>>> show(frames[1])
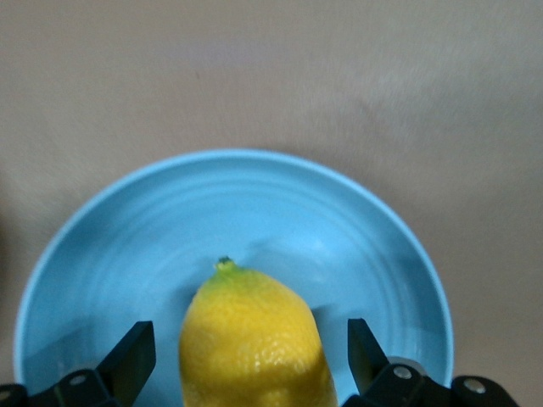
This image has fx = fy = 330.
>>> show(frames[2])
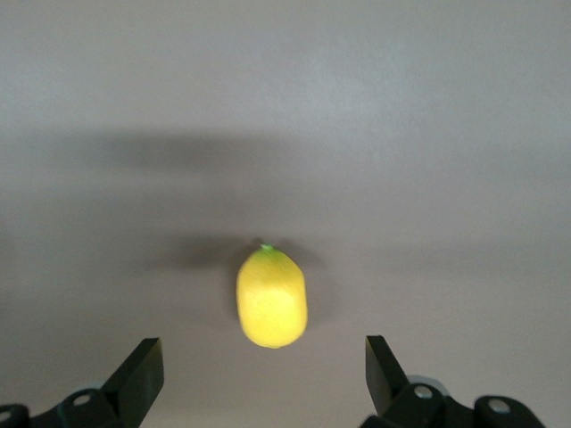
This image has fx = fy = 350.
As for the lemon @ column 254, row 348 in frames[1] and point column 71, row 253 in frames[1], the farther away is point column 71, row 253 in frames[1].
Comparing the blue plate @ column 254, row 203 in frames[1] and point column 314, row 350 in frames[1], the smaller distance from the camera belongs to point column 314, row 350 in frames[1].
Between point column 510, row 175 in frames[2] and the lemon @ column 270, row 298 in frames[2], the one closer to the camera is the lemon @ column 270, row 298 in frames[2].
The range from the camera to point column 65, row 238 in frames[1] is 14.9cm.
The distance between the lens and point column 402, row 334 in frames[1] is 16.6cm.
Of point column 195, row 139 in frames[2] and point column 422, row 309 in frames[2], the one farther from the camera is point column 422, row 309 in frames[2].
